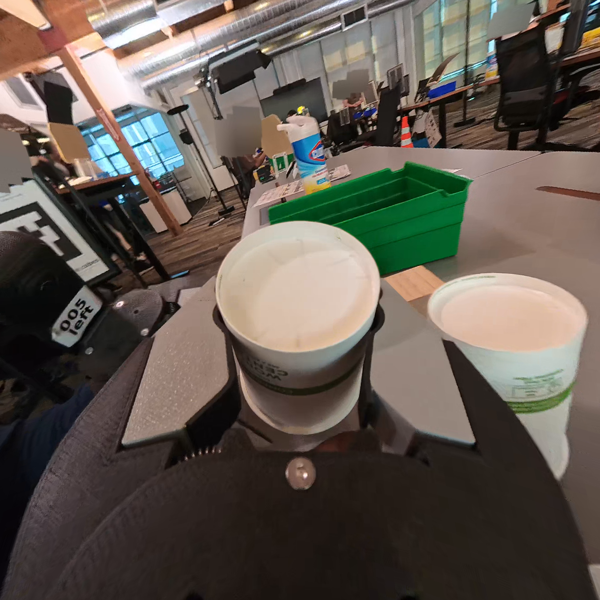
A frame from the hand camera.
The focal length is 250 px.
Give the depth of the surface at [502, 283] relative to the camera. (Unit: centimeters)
14.3
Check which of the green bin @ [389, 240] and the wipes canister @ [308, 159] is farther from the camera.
wipes canister
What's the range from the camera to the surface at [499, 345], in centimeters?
11.2
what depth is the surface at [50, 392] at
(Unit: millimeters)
1102
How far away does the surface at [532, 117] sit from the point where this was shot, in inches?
81.1
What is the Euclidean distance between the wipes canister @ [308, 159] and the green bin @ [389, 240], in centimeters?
48.5
